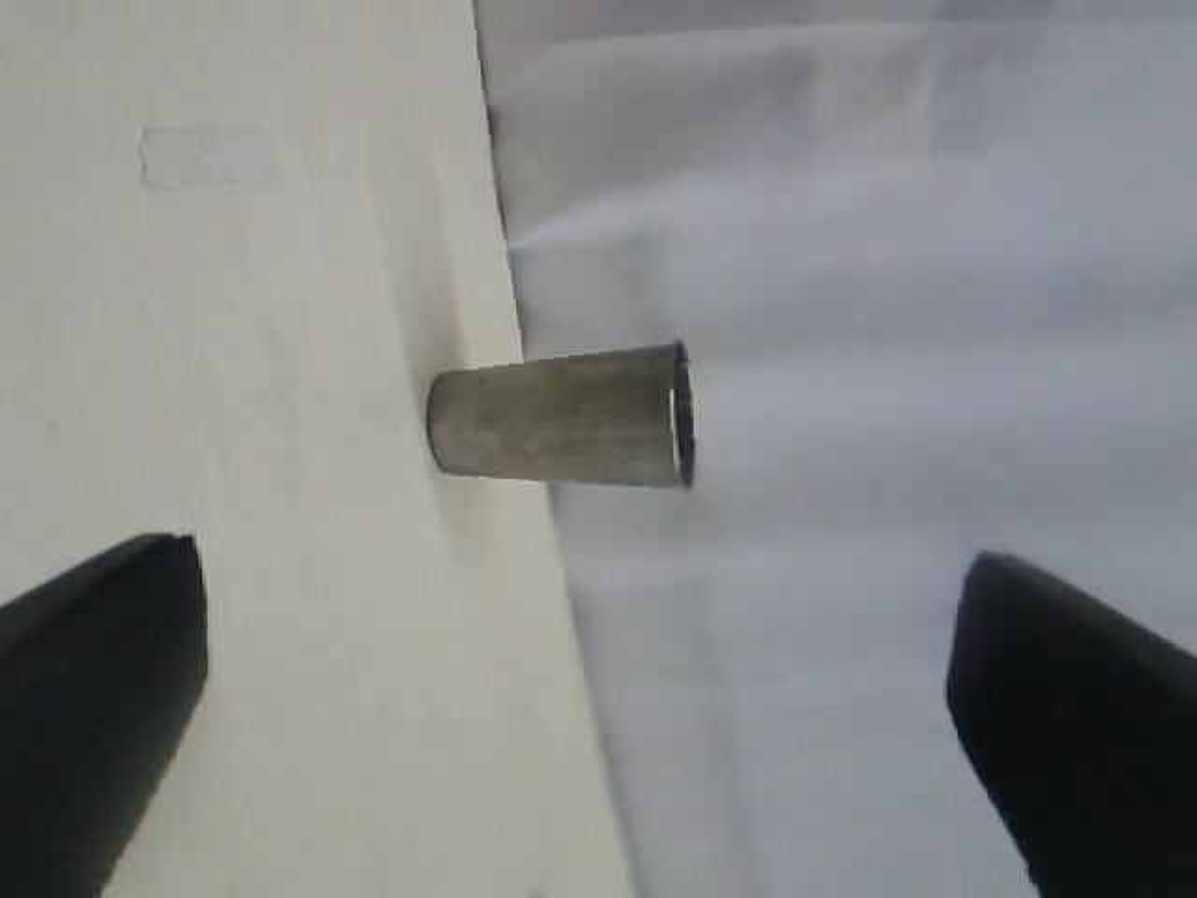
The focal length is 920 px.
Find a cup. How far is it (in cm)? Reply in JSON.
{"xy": [563, 418], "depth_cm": 50.6}
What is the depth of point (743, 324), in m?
0.679
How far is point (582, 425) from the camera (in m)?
0.502
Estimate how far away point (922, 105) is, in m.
0.601
